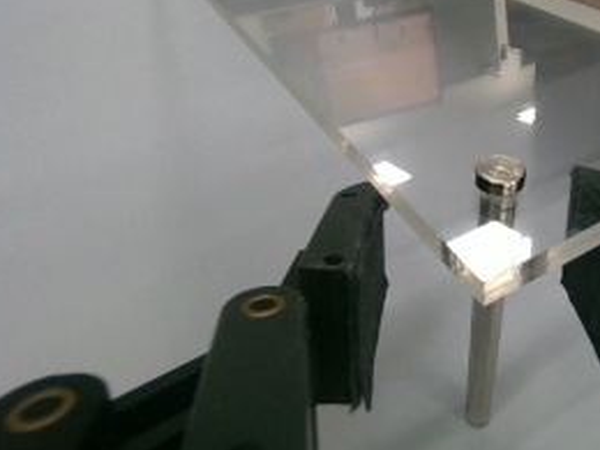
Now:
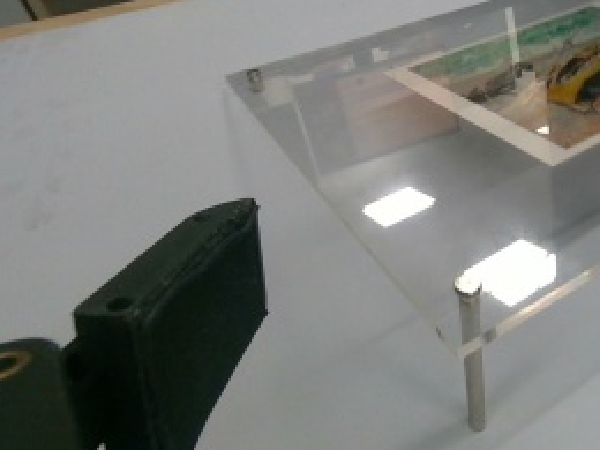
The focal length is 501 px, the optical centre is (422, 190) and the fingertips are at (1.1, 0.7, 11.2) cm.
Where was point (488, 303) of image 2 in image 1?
[530, 215]
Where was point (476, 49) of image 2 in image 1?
out of view
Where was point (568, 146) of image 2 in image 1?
out of view
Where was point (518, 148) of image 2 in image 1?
[560, 17]
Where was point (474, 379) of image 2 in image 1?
[483, 348]
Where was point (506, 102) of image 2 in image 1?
out of view
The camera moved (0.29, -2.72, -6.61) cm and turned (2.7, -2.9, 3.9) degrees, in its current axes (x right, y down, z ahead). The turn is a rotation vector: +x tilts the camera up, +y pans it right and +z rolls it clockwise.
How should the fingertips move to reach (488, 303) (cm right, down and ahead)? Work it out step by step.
Match in image 1: (530, 215)
Lens distortion: small
Without the rotation = (530, 215) rotated by (-2.7, 2.9, -3.9) degrees = (560, 231)
Shift in x = 560 − 488 = 72 px
Pixels from centre = 560 − 422 = 138 px
Depth = (focal length × move right − pixels from centre × move ahead) ÷ shift = (501 × 0.29 − 138 × (-6.61)) ÷ 72 = (145.29 − (-912.18)) ÷ 72 = 1057.47 ÷ 72 = 14.7 cm
Right of the camera = (x − centre x) × depth ÷ focal length = (488 − 422) × 14.7 ÷ 501 = 1.9 cm
Down from the camera = (y − centre y) × depth ÷ focal length = (303 − 190) × 14.7 ÷ 501 = 3.3 cm
Offset = (right, down, depth) − fingertips = (1.9, 3.3, 14.7) − (1.1, 0.7, 11.2) = (0.8, 2.6, 3.5) cm
Between the fingers? no
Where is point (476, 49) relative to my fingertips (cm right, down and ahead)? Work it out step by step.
Match in image 1: out of view, so can't triangulate
Depth ≈ 29.8 cm
Right of the camera = (x − centre x) × depth ÷ focal length = (476 − 422) × 29.8 ÷ 501 = 3.2 cm
Down from the camera = (y − centre y) × depth ÷ focal length = (49 − 190) × 29.8 ÷ 501 = -8.4 cm
Offset = (right, down, depth) − fingertips = (3.2, -8.4, 29.8) − (1.1, 0.7, 11.2) = (2.1, -9.1, 18.6) cm
Between the fingers? no
